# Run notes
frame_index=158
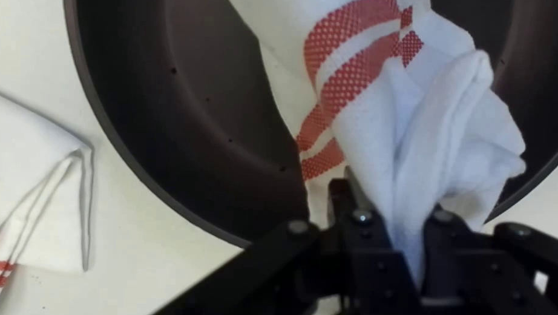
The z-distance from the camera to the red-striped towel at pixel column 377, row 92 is 14.1 centimetres.
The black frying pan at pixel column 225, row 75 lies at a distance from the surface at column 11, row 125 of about 15.7 centimetres.
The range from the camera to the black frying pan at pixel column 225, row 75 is 31.3 centimetres.
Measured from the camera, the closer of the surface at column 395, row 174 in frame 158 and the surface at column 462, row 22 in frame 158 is the surface at column 395, row 174 in frame 158.
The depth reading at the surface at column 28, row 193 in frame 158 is 34.1 centimetres.
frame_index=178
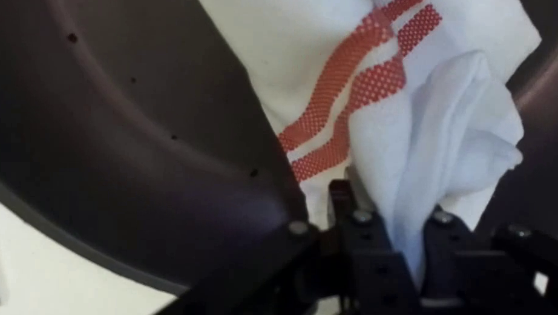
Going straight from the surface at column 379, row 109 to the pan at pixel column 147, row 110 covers 12.9 centimetres.
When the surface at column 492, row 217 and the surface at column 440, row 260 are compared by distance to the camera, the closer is the surface at column 440, row 260.
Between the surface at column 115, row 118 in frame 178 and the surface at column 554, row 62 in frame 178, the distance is 20.7 centimetres.
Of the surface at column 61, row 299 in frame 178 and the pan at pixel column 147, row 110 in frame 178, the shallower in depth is the pan at pixel column 147, row 110 in frame 178.
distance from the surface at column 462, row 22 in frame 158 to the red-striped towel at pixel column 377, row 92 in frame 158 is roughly 17.8 centimetres
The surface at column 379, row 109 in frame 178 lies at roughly 13.7 centimetres from the camera.
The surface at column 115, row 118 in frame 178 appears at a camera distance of 21.9 centimetres.
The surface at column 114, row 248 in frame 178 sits 20.1 centimetres from the camera.
